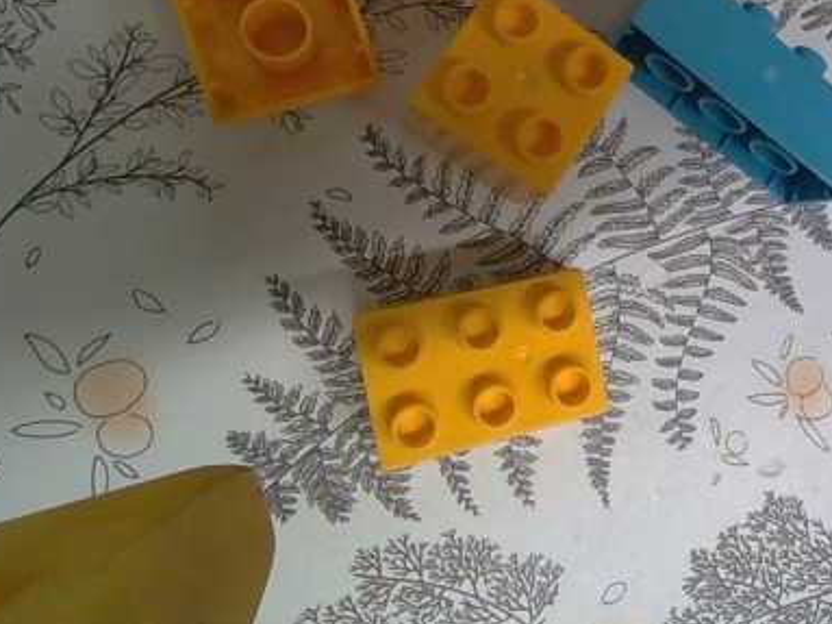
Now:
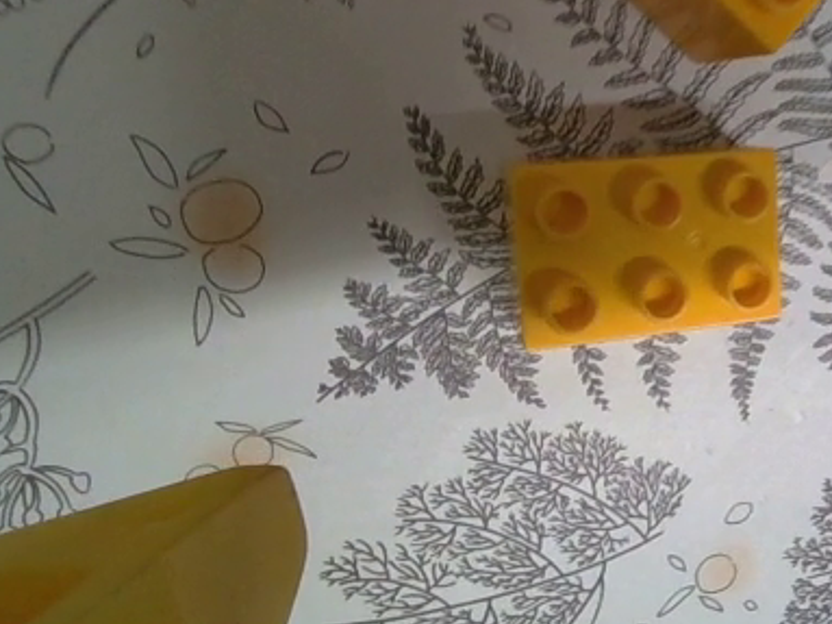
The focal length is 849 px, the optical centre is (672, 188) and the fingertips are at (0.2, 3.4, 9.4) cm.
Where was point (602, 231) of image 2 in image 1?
[437, 359]
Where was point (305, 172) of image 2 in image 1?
[182, 344]
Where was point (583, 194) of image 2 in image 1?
[416, 330]
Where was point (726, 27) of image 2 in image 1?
[511, 178]
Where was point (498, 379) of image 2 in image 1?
[374, 500]
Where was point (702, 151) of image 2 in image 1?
[526, 277]
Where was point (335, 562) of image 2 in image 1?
out of view
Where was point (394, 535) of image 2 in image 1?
out of view
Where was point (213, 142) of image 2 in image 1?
[99, 329]
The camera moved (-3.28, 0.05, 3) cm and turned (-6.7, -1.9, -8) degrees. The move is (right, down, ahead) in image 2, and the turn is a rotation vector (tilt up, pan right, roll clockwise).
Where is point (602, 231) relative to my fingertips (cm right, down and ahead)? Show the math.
Same point in image 1: (437, 359)
Lens distortion: small
Without the rotation = (437, 359) rotated by (6.7, 1.9, 8) degrees = (456, 225)
Parallax in x = 456 - 602 = -146 px
Pixels from centre = 456 - 672 = -216 px
Depth = (focal length * move right - pixels from centre * move ahead) / parallax = (849 * (-3.28) - (-216) * 3) / (-146) = (-2784.72 - (-648)) / (-146) = -2136.72 / (-146) = 14.6 cm
Right of the camera = (x - centre x) * depth / focal length = (602 - 672) * 14.6 / 849 = -1.2 cm
Down from the camera = (y - centre y) * depth / focal length = (231 - 188) * 14.6 / 849 = 0.7 cm
From the fingertips = (right, down, depth) - fingertips = (-1.2, 0.7, 14.6) - (0.2, 3.4, 9.4) = (-1.4, -2.7, 5.2) cm
Is that point where the fingertips would close? no
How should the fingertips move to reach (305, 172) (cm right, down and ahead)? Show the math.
Same point in image 1: (182, 344)
Lens distortion: small
Without the rotation = (182, 344) rotated by (6.7, 1.9, 8) degrees = (214, 176)
Parallax in x = 214 - 305 = -91 px
Pixels from centre = 214 - 672 = -458 px
Depth = (focal length * move right - pixels from centre * move ahead) / parallax = (849 * (-3.28) - (-458) * 3) / (-91) = (-2784.72 - (-1374)) / (-91) = -1410.72 / (-91) = 15.5 cm
Right of the camera = (x - centre x) * depth / focal length = (305 - 672) * 15.5 / 849 = -6.7 cm
Down from the camera = (y - centre y) * depth / focal length = (172 - 188) * 15.5 / 849 = -0.3 cm
From the fingertips = (right, down, depth) - fingertips = (-6.7, -0.3, 15.5) - (0.2, 3.4, 9.4) = (-6.9, -3.7, 6.1) cm
Is that point where the fingertips would close? no
